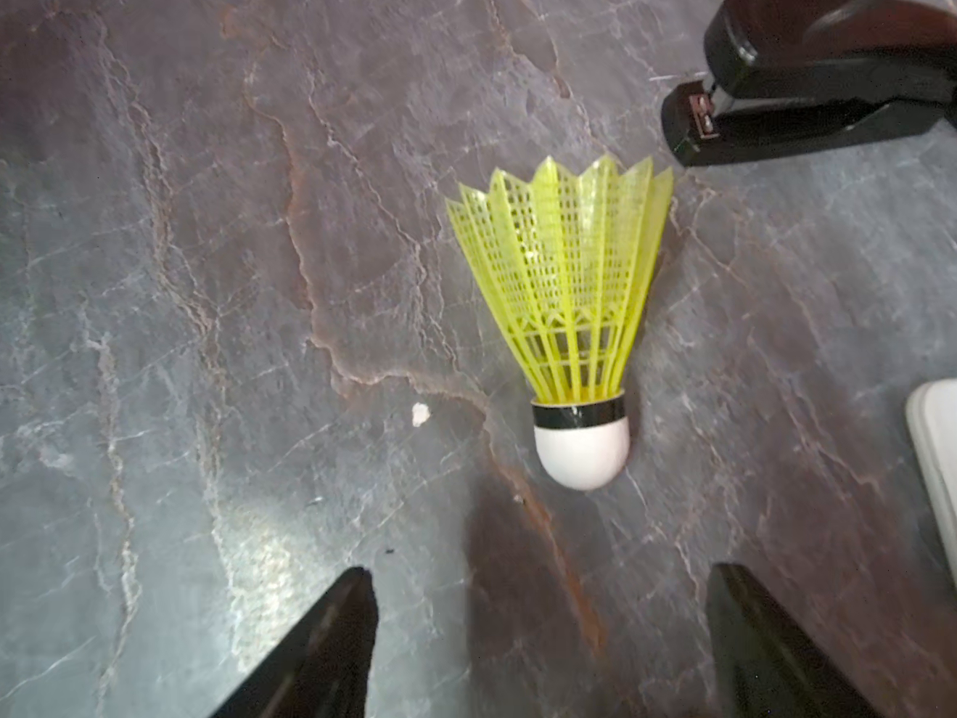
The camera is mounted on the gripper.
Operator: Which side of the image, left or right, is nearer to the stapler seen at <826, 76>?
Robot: right
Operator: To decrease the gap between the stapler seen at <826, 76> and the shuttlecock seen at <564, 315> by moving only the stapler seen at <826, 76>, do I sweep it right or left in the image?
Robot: left
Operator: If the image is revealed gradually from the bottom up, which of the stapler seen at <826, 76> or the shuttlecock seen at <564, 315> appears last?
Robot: the stapler
